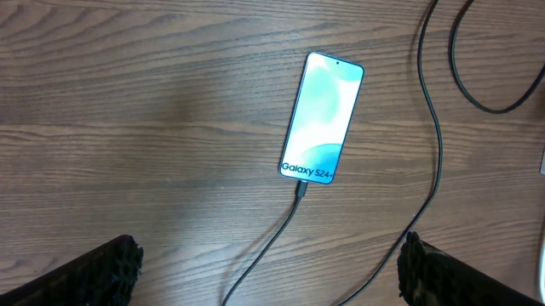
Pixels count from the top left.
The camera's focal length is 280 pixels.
Given the gripper's current pointing direction, how far ahead of the fingertips is the phone at (322, 116), in centimeters? Leave out the unit.
26.3
how much distance between gripper fingers and the charger at (300, 189)
(Unit: centimeters) Leave out the unit.
27.5
Could you tell me how far to the left or right the phone at (322, 116) is from the fingers, in centimeters?
right by 6.2
